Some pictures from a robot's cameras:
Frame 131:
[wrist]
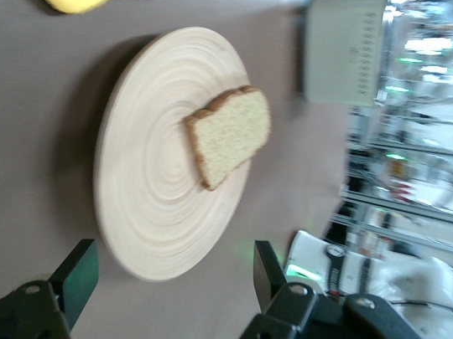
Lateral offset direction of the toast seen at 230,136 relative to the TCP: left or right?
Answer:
right
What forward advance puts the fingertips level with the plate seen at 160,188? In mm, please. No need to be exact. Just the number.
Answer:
227
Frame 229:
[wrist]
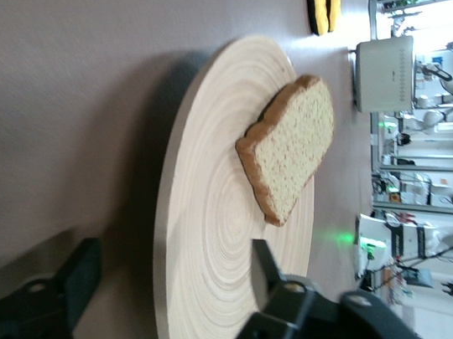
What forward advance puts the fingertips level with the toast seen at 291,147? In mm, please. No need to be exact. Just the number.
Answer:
171
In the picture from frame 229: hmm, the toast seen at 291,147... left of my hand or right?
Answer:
right
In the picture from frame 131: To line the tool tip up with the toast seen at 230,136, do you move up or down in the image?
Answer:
up
